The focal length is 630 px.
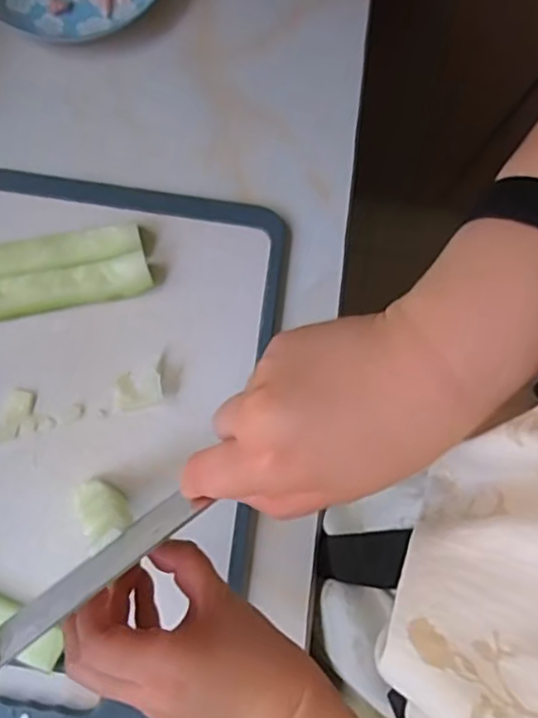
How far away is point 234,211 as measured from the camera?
559 millimetres

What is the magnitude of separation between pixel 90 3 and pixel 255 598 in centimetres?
56.1

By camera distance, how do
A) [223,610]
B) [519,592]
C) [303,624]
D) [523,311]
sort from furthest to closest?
[303,624]
[223,610]
[523,311]
[519,592]

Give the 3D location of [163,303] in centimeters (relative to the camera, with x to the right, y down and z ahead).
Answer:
(-9.0, -4.8, 52.8)

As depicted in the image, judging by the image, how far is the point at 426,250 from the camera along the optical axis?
1.424 meters

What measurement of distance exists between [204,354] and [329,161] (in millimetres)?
225

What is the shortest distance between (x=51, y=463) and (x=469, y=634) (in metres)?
0.358

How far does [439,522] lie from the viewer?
294 mm

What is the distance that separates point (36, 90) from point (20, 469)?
13.66 inches

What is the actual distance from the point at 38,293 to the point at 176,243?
0.415 feet

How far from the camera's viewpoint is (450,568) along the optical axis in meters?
0.246

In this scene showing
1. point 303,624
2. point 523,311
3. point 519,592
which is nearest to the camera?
point 519,592

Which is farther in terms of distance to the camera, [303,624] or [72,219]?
[72,219]

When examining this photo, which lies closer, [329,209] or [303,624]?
[303,624]

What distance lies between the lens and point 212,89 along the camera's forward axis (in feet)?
1.999

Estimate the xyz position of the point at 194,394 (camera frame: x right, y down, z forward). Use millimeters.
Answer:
(-62, 28, 513)

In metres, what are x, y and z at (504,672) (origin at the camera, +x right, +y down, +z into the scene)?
(0.073, 0.097, 0.211)

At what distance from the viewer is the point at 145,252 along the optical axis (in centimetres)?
53.7

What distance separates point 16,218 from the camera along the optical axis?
53.0 centimetres

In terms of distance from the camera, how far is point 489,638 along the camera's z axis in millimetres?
221

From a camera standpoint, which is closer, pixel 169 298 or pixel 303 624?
pixel 303 624

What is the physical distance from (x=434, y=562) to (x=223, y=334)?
0.309m

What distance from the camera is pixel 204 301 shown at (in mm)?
533
